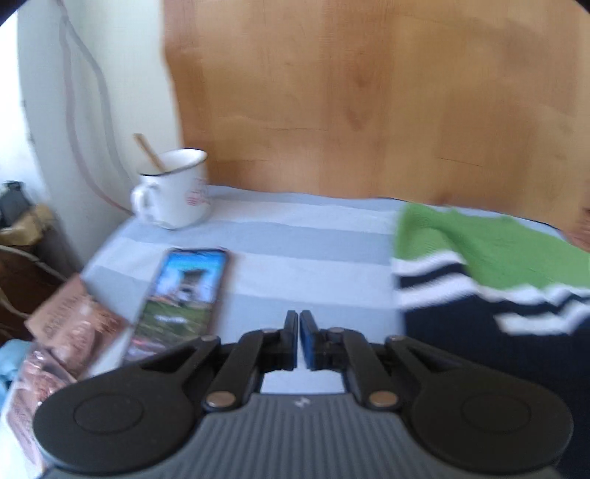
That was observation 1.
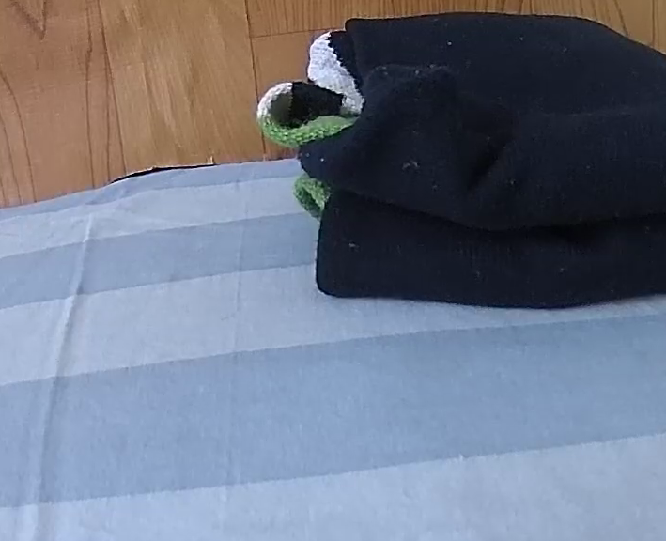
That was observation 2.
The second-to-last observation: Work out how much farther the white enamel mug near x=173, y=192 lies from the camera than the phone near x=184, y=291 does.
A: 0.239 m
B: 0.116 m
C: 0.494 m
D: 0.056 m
D
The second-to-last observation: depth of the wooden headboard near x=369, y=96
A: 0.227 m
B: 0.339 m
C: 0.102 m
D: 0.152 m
B
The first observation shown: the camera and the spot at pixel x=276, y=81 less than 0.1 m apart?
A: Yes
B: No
B
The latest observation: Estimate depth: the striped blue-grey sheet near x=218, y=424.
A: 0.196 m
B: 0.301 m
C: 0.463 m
A
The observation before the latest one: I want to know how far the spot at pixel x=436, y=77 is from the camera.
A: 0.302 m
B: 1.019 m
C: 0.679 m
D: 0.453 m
A
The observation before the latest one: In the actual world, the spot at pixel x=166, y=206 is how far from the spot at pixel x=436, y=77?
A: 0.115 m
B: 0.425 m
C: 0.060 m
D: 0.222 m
B
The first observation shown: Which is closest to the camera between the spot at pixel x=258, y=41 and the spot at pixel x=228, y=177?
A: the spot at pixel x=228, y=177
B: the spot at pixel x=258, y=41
B
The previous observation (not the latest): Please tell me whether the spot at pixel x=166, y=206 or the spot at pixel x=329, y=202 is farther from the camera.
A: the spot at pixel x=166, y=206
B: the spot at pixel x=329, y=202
B
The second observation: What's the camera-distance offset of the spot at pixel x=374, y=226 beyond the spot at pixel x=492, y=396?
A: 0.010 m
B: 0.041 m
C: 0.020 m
B
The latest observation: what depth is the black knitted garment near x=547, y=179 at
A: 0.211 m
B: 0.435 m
A
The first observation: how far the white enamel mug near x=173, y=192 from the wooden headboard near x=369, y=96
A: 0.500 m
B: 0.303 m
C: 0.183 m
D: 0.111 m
B
